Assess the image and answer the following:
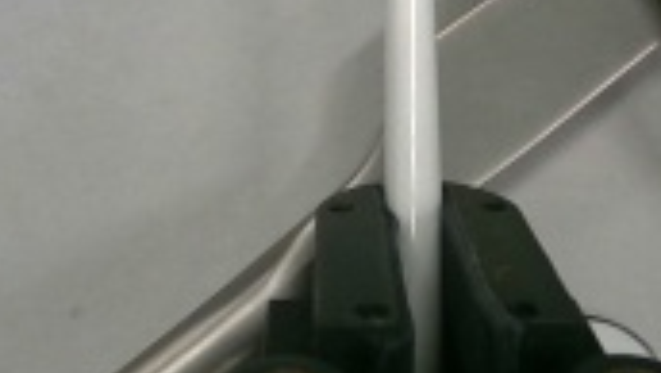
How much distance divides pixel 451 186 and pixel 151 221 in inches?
1.78

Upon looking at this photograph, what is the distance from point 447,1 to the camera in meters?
0.129

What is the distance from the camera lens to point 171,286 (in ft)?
0.388

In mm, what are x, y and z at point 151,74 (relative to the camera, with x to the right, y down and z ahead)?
(-26, -16, 123)

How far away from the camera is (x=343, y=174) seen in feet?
0.411

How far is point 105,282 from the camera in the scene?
11.7 cm

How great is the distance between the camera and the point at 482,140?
119 mm

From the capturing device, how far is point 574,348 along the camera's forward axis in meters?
0.072

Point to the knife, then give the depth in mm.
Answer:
(605, 21), 122 mm

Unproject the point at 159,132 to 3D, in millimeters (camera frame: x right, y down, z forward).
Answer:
(-25, -8, 122)

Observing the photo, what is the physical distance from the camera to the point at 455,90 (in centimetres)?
11.7

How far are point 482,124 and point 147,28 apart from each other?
5.1 centimetres

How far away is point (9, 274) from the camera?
11.5 centimetres

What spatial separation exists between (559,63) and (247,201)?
49 mm
